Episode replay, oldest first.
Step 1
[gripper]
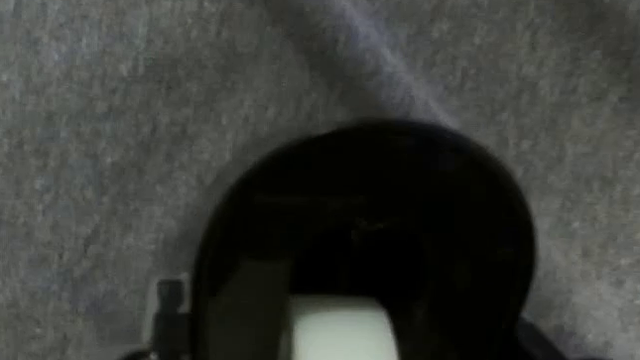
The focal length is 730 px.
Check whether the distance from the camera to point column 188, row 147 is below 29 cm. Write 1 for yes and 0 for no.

1

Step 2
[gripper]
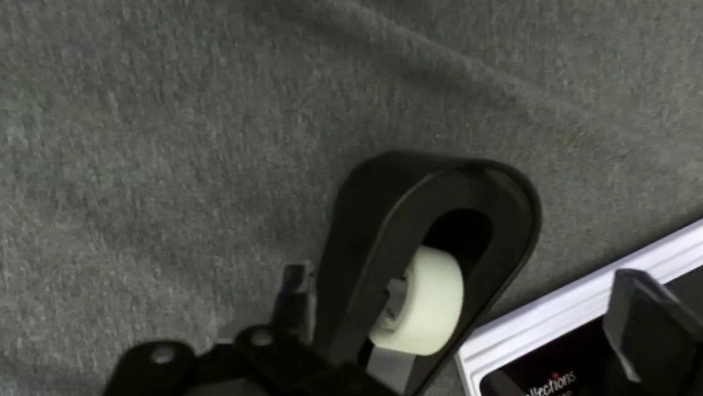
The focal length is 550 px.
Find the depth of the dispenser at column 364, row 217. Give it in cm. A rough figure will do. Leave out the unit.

21

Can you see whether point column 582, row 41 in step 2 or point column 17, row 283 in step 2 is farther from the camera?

point column 582, row 41 in step 2

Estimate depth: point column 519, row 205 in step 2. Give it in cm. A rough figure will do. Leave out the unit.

20

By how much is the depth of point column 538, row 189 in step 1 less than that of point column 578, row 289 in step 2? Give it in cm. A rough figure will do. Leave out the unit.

9

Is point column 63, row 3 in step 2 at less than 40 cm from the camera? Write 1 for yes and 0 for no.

1

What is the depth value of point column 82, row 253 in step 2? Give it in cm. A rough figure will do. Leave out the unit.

22

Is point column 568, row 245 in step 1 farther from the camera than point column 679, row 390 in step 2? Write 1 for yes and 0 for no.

1

